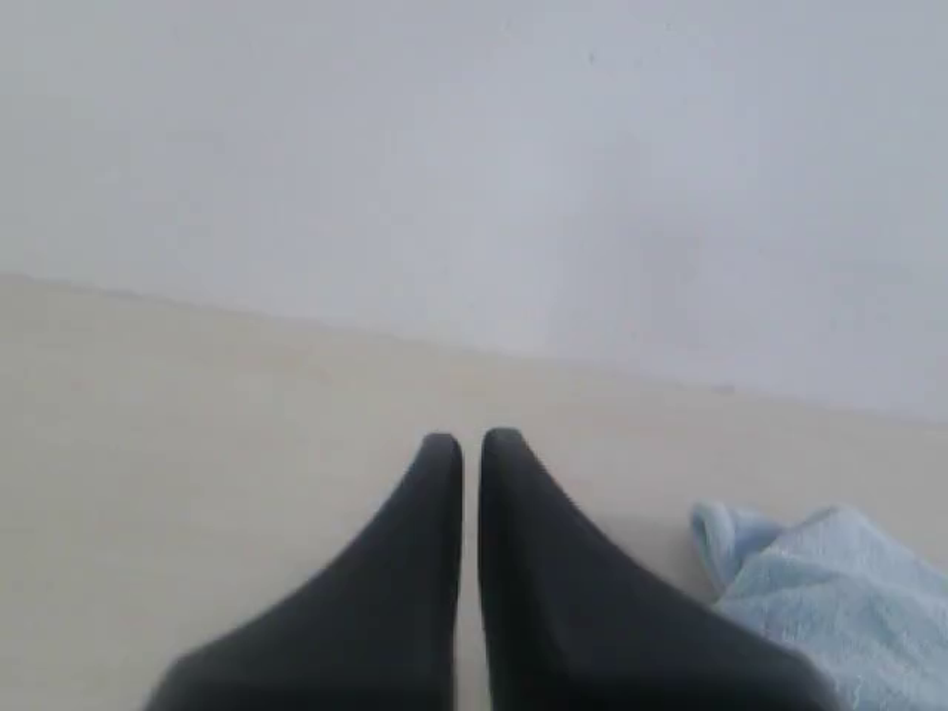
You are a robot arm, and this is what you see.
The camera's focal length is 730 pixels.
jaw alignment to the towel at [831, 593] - right 17.8 cm, then down 18.4 cm
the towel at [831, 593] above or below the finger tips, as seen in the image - below
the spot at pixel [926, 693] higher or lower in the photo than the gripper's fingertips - lower
